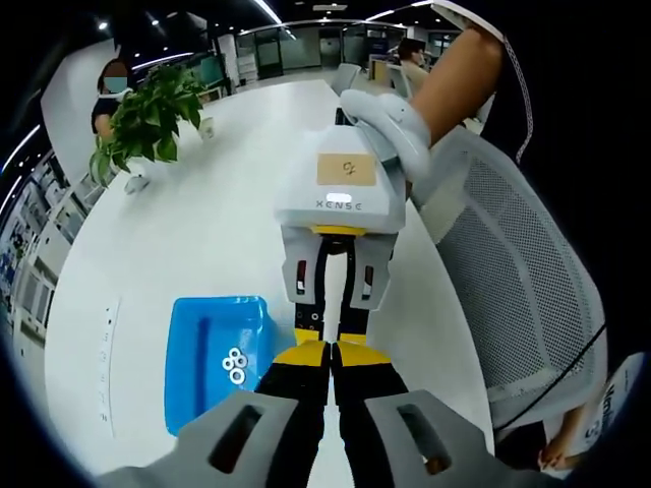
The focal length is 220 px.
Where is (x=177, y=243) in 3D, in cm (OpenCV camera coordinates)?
(-28.1, -0.3, 32.7)

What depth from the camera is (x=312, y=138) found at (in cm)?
9.7

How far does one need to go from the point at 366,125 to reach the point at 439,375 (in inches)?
9.99

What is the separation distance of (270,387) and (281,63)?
645.9 centimetres

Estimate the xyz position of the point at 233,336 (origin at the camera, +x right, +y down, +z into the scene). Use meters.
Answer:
(-0.117, 0.111, 0.228)

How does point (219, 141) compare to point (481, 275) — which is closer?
point (481, 275)

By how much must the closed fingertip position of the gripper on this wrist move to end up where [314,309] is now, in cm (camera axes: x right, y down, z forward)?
(-1.4, -0.9, 4.5)

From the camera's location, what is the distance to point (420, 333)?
0.731 ft

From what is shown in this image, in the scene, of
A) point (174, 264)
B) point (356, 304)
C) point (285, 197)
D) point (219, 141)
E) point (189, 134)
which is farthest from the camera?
point (189, 134)

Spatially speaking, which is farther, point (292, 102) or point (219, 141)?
point (292, 102)

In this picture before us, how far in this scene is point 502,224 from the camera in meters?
0.228

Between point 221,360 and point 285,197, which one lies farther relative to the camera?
point 221,360

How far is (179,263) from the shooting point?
0.981 feet

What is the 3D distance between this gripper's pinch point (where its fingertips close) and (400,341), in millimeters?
141

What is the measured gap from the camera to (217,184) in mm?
429

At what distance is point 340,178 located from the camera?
0.089 m

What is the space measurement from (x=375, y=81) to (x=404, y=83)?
3.970 meters

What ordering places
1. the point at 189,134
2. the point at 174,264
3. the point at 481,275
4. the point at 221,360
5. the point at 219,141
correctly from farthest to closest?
the point at 189,134 > the point at 219,141 > the point at 174,264 > the point at 481,275 > the point at 221,360

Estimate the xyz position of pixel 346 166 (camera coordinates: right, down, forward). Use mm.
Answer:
(8, -35, 89)

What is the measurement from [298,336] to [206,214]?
1.075ft

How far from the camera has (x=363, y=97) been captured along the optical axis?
3.42 inches

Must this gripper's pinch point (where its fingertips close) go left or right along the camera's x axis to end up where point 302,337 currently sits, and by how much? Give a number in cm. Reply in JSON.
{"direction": "left", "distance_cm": 2.5}

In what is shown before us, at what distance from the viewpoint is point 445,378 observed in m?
0.185

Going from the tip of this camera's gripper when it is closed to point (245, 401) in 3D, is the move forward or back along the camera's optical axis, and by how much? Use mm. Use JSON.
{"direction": "back", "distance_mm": 66}

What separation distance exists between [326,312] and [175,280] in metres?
0.248

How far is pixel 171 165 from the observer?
1.783 ft

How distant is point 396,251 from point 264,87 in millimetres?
1587
